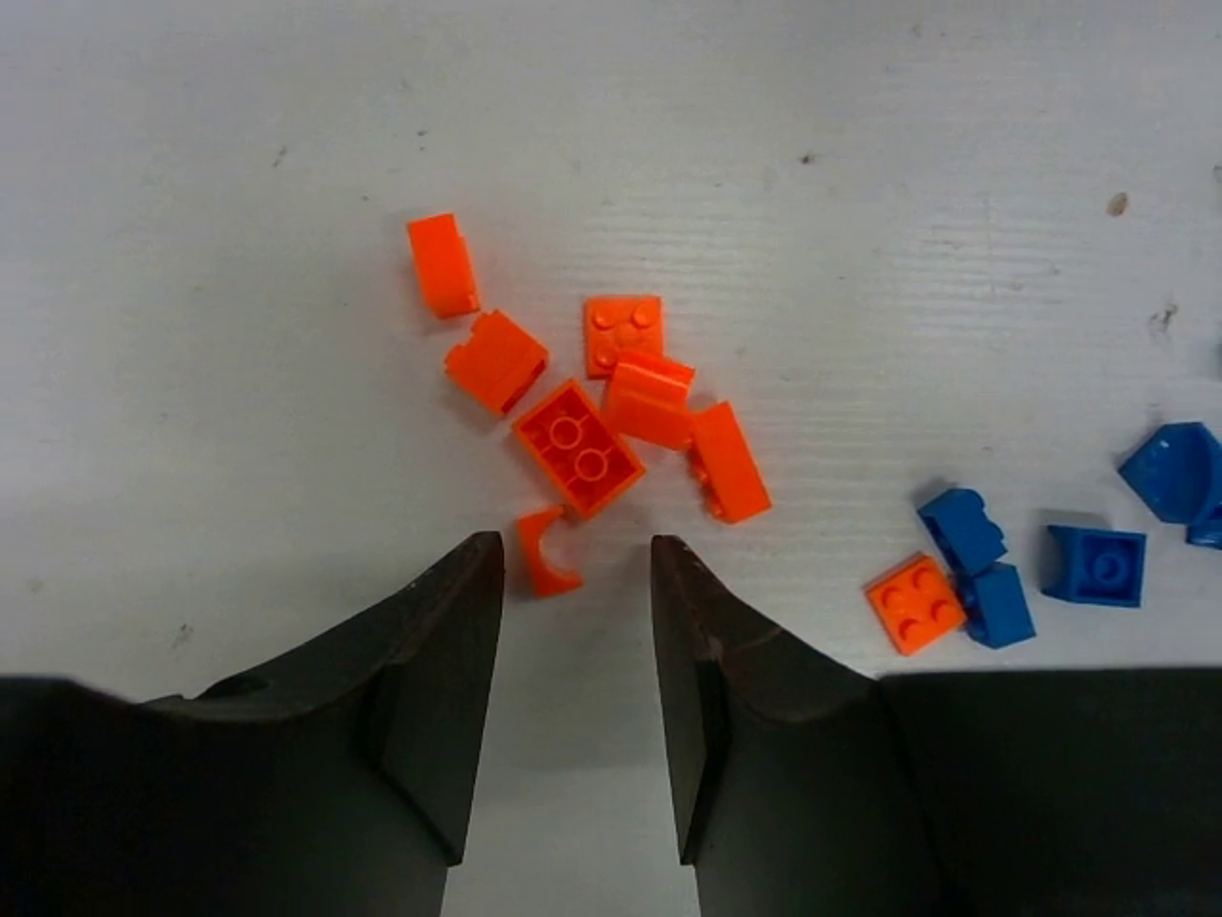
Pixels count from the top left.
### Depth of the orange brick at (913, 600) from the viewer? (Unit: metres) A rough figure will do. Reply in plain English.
The orange brick at (913, 600) has a depth from the camera of 0.16m.

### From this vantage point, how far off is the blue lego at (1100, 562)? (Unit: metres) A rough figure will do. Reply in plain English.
Relative to the camera, the blue lego at (1100, 562) sits at a depth of 0.16m.

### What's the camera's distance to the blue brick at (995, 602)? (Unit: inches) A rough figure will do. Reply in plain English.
The estimated depth of the blue brick at (995, 602) from the camera is 6in.

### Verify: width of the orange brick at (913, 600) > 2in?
no

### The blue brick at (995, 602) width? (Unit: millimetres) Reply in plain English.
The blue brick at (995, 602) is roughly 12mm across.

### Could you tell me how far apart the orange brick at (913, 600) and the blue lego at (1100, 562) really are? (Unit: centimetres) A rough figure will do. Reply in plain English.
The blue lego at (1100, 562) lies at a distance from the orange brick at (913, 600) of about 4cm.

